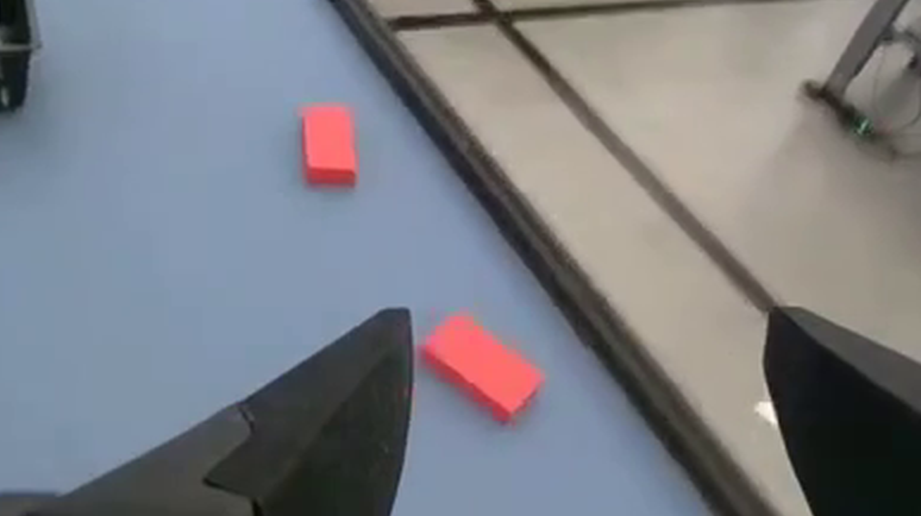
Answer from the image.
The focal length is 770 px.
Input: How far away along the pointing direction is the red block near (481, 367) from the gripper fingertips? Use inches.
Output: roughly 9.4 inches
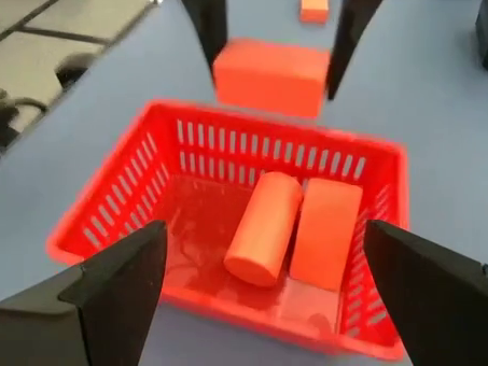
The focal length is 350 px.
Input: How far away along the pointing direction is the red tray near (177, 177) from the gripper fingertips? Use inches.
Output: roughly 5.0 inches
